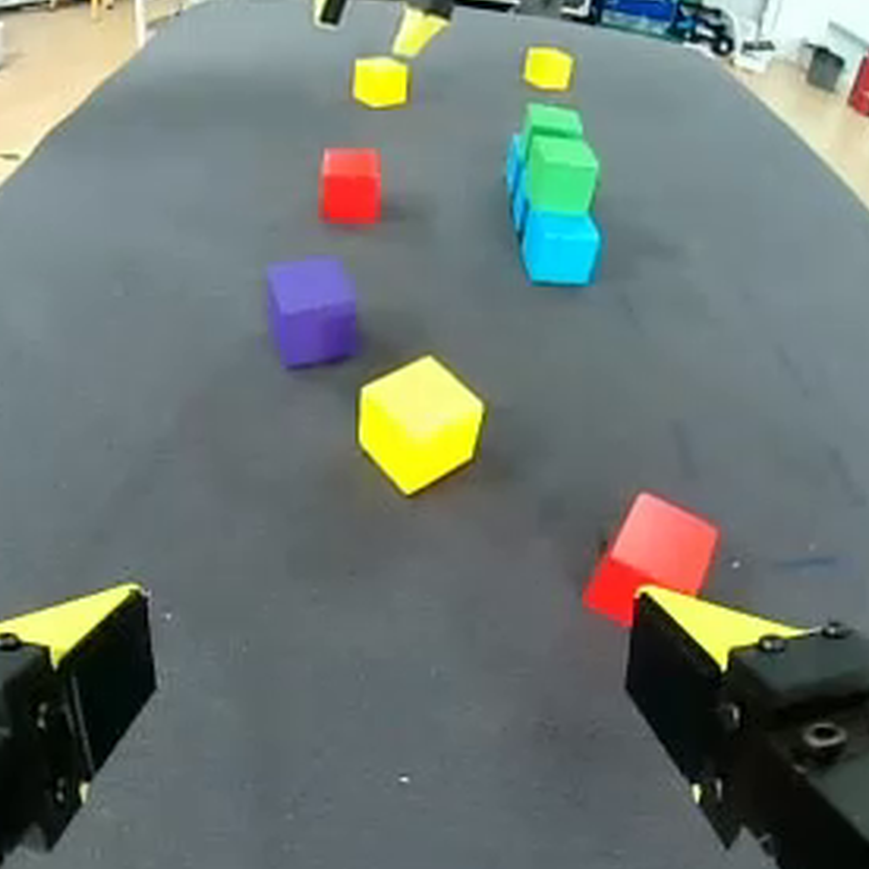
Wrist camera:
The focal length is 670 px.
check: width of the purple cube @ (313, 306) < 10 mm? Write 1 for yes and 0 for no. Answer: 0
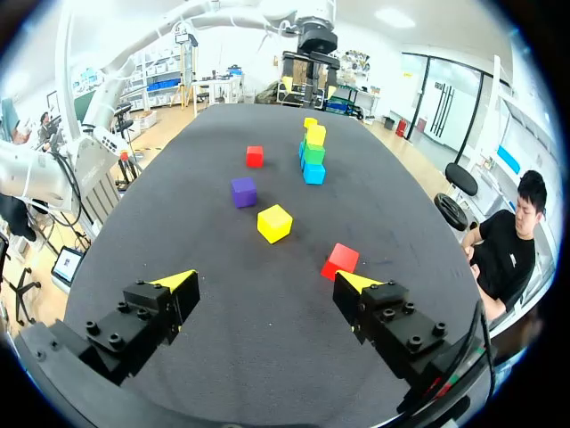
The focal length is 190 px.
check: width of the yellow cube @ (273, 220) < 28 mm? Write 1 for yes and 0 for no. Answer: 0
